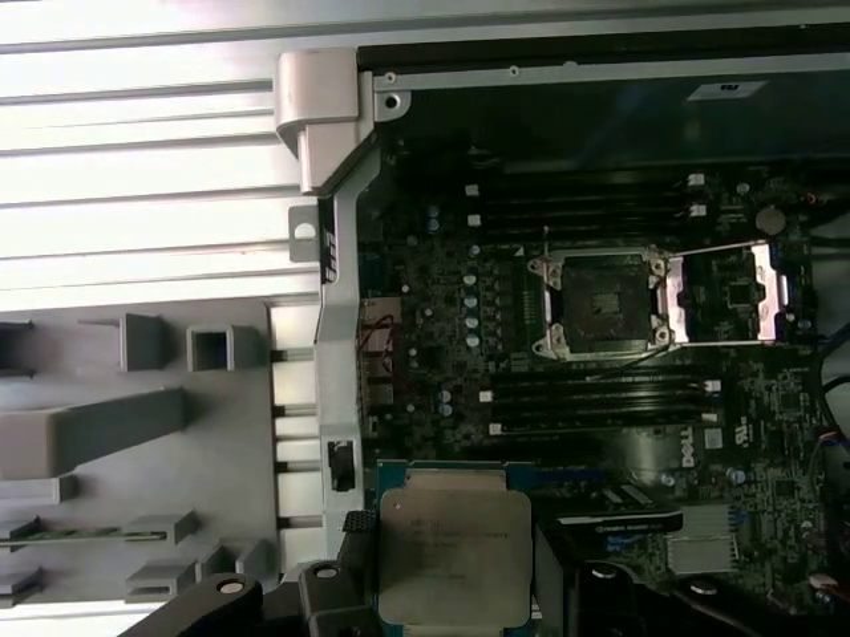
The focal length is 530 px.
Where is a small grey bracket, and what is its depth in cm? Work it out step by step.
Position in the image: (306, 251)
Opposite edges: (302, 205), (305, 261)
Size in the image = √((305 - 302)² + (261 - 205)²) = 56 px
Physical size ≈ 2.4 cm
Depth = focal length × physical size / size in the image = 530 × 2.4 / 56 = 22.7 cm
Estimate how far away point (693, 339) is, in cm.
35.2
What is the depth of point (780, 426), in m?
0.35
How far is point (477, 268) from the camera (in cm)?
35.7
